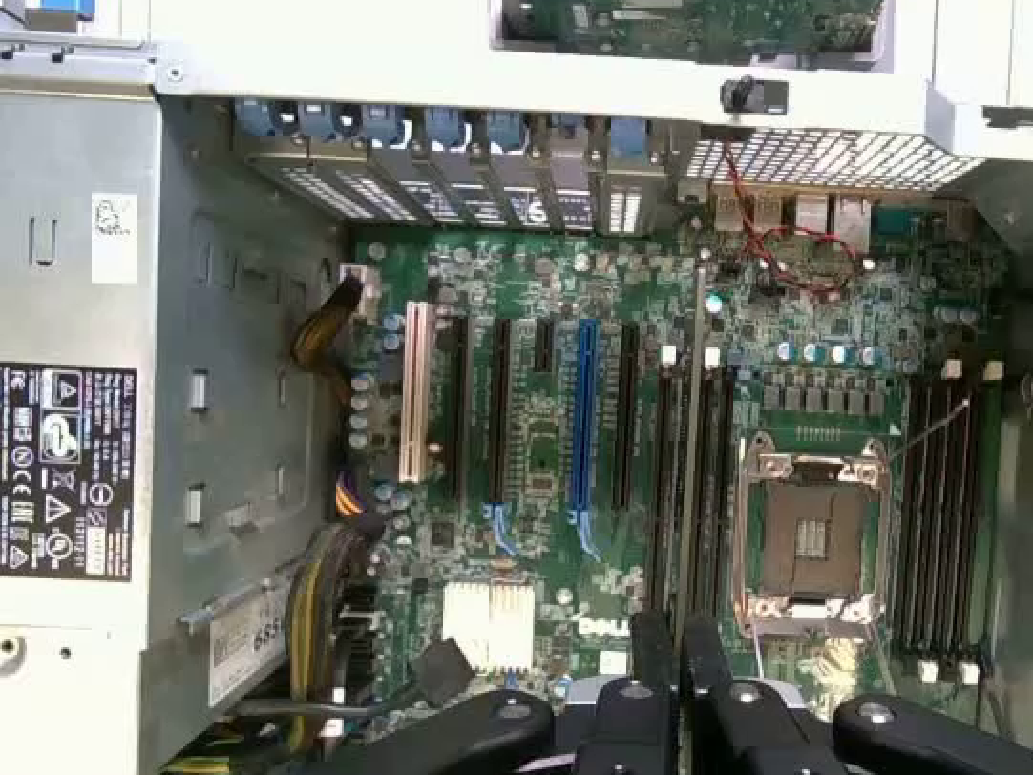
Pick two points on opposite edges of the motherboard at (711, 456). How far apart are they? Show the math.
Actual span ≈ 32.1 cm
Endpoints: (345, 454), (996, 459)
Span in pixels = √((996 - 345)² + (459 - 454)²) = 651 px
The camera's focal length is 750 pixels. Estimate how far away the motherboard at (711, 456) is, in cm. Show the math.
Distance = focal length × actual span / span in pixels = 750 × 32.1 / 651 = 37.0 cm
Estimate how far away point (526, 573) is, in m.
0.371
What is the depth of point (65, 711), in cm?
22.3
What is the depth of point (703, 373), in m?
0.363
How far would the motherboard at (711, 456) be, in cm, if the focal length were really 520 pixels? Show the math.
Distance = focal length × actual span / span in pixels = 520 × 32.1 / 651 = 25.6 cm
